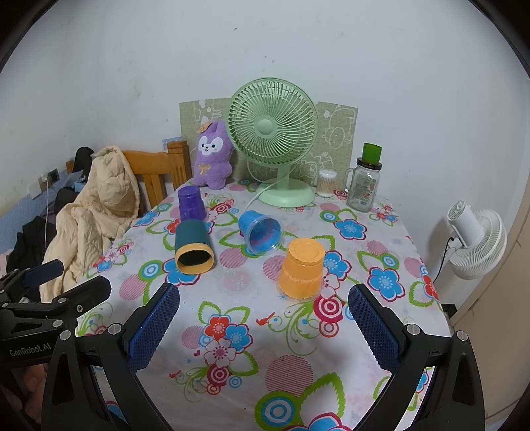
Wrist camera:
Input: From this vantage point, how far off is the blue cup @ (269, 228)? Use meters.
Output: 0.414 m
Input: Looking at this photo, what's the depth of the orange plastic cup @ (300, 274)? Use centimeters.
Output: 27.0 cm
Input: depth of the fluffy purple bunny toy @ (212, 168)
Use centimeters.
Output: 59.6 cm
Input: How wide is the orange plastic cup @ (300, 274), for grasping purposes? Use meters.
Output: 0.057 m
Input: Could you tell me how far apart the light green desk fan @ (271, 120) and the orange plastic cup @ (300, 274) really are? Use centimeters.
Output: 31.2 cm
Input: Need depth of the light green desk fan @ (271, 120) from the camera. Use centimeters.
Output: 38.6 cm
